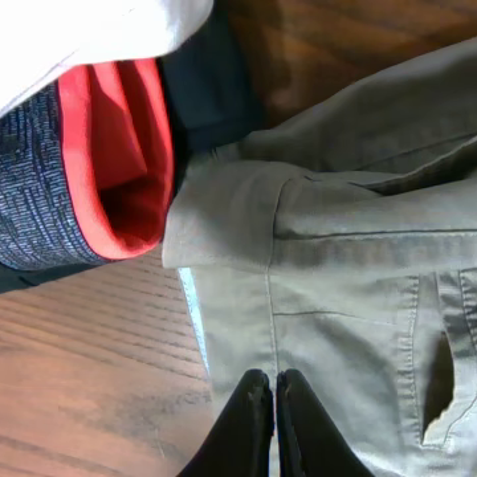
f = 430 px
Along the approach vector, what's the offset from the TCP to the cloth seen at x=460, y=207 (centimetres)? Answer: It's 11.8 centimetres.
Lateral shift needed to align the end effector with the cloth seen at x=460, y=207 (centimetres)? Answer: Just about 8.9 centimetres to the right.
